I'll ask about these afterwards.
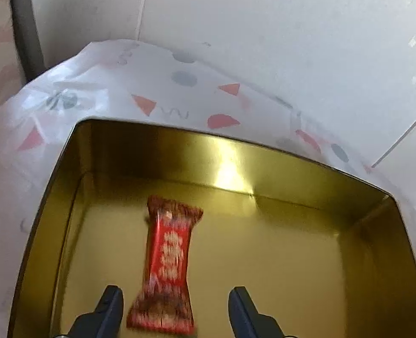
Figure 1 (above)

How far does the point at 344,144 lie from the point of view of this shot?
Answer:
0.342 m
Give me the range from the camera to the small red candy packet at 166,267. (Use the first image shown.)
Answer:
0.137 m
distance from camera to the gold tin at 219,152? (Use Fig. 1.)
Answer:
0.172 m
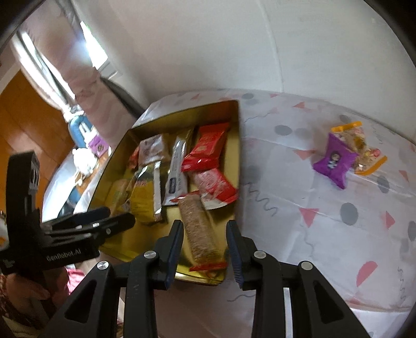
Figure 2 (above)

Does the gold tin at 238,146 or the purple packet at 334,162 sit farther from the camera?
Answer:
the gold tin
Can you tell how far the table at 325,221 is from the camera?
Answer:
0.145 m
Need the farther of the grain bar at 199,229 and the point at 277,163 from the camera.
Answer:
the point at 277,163
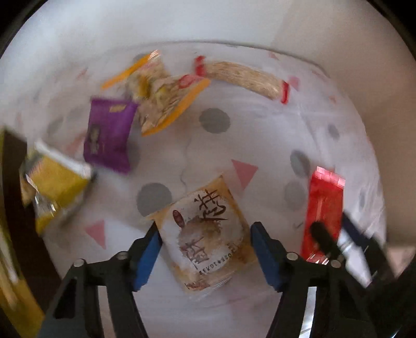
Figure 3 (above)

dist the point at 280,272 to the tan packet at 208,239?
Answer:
0.053 m
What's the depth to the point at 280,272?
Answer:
0.062 m
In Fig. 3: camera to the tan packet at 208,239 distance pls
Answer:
0.102 m
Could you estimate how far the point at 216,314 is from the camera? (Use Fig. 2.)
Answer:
0.132 m
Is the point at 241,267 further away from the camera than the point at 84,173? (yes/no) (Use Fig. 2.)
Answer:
no
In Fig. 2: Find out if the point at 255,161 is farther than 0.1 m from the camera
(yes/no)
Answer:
yes
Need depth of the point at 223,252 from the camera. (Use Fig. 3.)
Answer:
0.103 m
